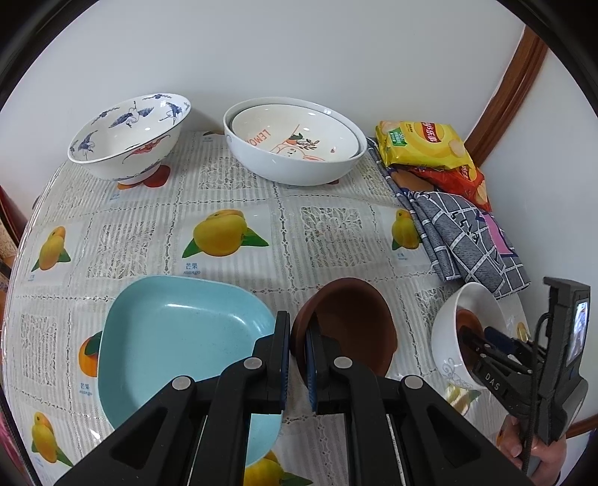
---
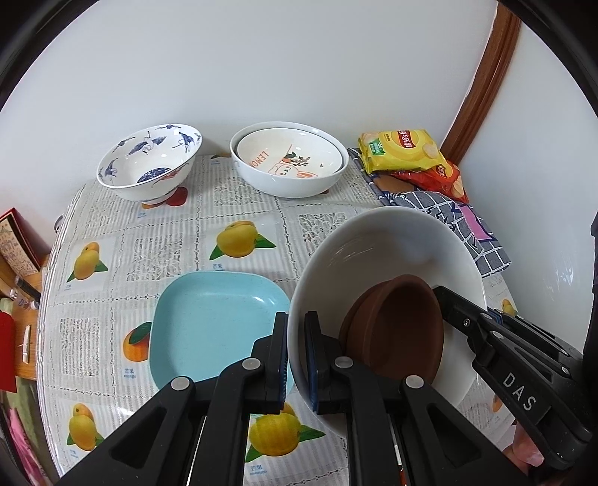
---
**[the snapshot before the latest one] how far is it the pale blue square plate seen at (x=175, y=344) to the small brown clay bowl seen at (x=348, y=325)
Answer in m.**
They're about 0.134 m apart.

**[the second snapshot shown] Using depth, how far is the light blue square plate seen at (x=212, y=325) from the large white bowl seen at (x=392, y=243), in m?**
0.191 m

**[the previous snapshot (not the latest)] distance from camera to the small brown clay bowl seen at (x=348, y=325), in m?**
About 0.120 m from the camera.

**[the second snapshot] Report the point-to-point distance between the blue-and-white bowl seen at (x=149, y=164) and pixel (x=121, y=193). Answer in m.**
I get 0.123 m.

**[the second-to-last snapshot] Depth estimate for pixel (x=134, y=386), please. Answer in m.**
0.131 m, roughly.

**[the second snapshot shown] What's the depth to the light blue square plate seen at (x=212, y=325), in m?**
Roughly 0.225 m from the viewpoint.

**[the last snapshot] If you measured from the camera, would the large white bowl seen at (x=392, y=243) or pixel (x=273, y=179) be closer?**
The large white bowl seen at (x=392, y=243) is in front.

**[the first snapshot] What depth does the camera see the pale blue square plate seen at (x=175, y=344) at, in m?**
0.158 m or so.

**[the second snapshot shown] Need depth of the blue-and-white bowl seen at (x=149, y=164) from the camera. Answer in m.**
Around 0.330 m.

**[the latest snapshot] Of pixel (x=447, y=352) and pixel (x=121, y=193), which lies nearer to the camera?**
Pixel (x=447, y=352) is in front.

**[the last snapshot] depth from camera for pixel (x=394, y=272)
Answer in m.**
Around 0.136 m.

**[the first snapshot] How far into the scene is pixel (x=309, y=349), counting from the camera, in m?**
Maybe 0.088 m.

